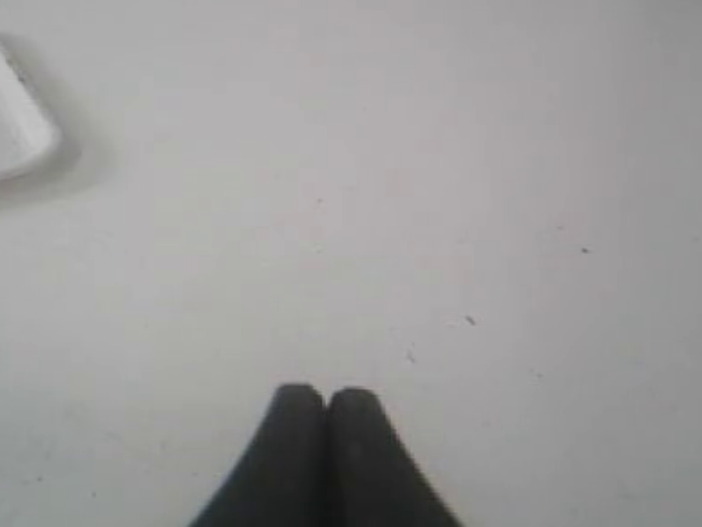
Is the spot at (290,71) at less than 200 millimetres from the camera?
no
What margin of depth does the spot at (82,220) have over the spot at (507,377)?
about 58 millimetres
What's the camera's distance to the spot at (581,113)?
about 519 millimetres
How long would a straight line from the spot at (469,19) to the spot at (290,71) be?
about 151 millimetres
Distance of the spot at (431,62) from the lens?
about 558 millimetres
